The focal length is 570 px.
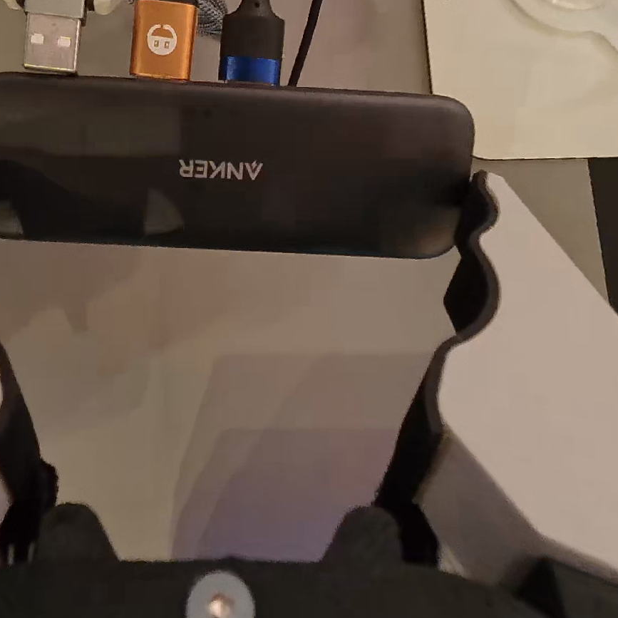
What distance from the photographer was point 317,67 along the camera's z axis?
0.306 m

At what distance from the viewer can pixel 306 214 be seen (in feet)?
0.452

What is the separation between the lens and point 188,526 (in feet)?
0.956

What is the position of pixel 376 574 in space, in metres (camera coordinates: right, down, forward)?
(0.005, 0.023, 0.059)

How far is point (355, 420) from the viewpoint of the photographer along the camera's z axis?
1.007ft

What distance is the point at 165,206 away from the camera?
0.131 m

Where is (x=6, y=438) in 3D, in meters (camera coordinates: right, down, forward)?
(-0.037, 0.015, 0.068)

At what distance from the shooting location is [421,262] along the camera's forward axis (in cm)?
31.4

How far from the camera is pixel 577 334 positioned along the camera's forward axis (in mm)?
92

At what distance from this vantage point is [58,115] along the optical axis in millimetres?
119

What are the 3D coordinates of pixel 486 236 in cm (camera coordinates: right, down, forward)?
(3.1, -1.4, 10.9)

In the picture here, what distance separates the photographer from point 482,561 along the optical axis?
0.075 metres
